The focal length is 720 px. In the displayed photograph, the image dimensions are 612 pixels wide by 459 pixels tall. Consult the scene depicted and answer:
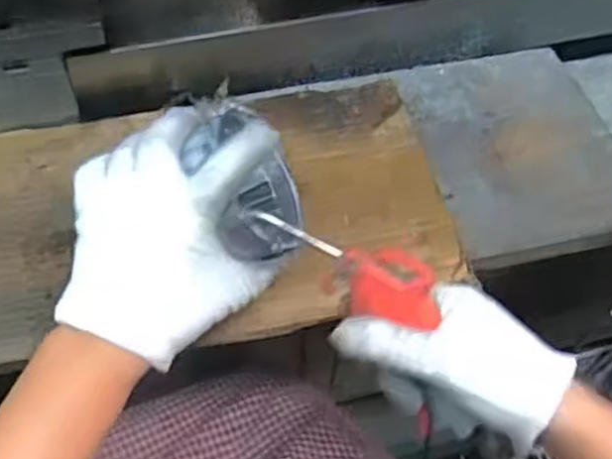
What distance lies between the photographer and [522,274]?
0.807 m

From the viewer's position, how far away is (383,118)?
590 mm

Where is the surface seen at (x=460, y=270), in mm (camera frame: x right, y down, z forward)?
(108, 28, 509)

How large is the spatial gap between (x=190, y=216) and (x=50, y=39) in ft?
0.769

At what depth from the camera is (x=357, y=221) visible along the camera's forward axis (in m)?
0.533

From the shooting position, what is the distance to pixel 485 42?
2.223 ft

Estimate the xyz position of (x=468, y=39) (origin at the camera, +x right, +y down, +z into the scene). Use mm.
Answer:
(150, -177, 667)

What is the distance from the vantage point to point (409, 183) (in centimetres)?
55.4

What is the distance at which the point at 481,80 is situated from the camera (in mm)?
633

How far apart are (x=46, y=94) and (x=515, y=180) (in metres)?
0.376

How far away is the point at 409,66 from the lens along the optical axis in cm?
65.7

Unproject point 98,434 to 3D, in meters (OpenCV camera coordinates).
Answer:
(-0.108, 0.106, 0.371)

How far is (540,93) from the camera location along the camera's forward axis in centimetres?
62.7

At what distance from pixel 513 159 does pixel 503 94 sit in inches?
2.83

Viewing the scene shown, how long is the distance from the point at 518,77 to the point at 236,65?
248 mm

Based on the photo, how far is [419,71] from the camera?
24.93 inches

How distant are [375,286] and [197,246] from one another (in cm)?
10.0
